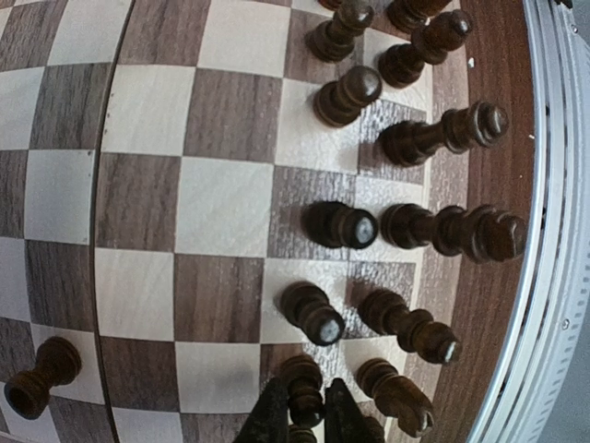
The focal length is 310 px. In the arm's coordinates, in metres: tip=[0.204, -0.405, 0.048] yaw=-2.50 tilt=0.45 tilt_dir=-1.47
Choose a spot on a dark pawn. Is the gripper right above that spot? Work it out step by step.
Dark pawn: at (341, 101)
Spot straight below the gripper: (306, 391)
Gap right in the image ≈ 0.010 m
Gap up in the image ≈ 0.091 m
Image right, in the arm's axes = (cos(yaw), sin(yaw)) = (cos(-2.50), sin(-2.50)) = (-0.801, -0.598)
Image up, in the arm's axes = (-sin(yaw), cos(yaw)) = (0.598, -0.801)
Move = gap right · image right + gap up · image up = 0.010 · (-0.801, -0.598) + 0.091 · (0.598, -0.801) = (0.046, -0.079) m
Goal = tip + move = (0.204, -0.405) + (0.046, -0.079) = (0.250, -0.484) m
Length of the move = √(0.046² + (-0.079)²) = 0.091 m
Lined up (within 0.02 m)? 0.091 ≥ 0.02, so no
